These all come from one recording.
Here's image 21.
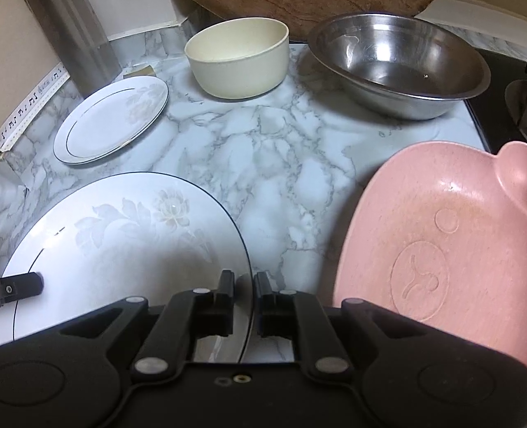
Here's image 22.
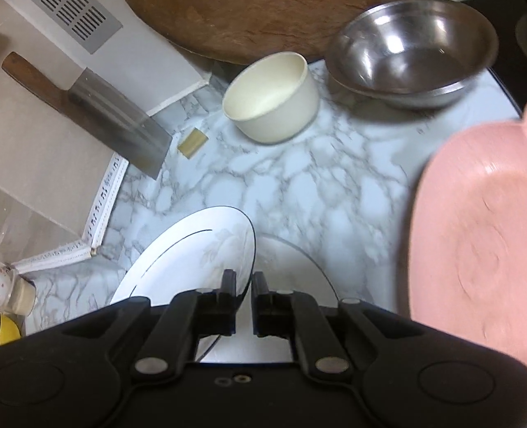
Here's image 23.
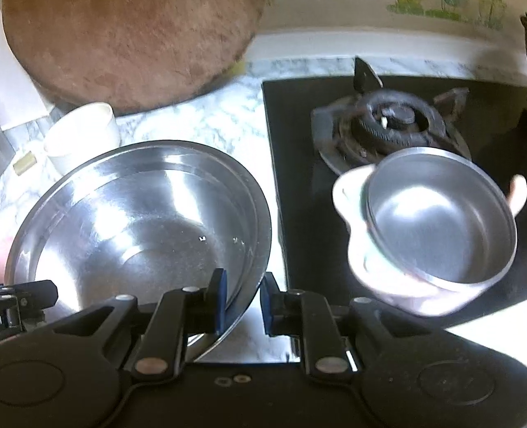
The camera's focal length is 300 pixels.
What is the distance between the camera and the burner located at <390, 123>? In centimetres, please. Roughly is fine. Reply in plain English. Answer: The burner located at <390, 123> sits about 32 centimetres away.
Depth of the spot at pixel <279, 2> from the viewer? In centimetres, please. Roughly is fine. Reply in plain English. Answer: Roughly 43 centimetres from the viewpoint.
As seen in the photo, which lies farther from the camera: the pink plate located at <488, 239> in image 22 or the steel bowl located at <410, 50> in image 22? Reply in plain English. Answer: The steel bowl is further away.
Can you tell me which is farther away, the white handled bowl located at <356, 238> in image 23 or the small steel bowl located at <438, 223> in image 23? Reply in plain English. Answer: The small steel bowl, I'd say.
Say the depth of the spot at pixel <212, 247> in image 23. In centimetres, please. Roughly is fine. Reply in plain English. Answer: I'd estimate 19 centimetres.
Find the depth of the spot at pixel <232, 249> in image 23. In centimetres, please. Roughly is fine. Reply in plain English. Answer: Around 18 centimetres.
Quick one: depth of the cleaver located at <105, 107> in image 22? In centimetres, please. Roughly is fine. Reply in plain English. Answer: About 39 centimetres.
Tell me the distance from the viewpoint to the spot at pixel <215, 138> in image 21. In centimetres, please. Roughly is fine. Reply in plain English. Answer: About 28 centimetres from the camera.
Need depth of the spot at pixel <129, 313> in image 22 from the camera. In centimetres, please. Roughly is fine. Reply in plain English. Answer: That's 8 centimetres.
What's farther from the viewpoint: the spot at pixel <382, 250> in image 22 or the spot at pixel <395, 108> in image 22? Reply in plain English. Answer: I'd go with the spot at pixel <395, 108> in image 22.
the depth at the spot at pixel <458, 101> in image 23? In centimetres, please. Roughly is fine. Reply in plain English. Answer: Estimated at 32 centimetres.
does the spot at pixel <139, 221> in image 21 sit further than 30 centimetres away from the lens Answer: no
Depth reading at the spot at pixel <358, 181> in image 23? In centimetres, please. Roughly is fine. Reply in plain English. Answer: Approximately 22 centimetres.
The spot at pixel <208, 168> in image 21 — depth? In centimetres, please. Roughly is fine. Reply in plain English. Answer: Its depth is about 26 centimetres.
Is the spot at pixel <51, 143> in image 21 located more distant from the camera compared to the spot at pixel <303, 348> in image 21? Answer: yes
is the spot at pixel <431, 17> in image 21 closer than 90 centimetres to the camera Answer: yes
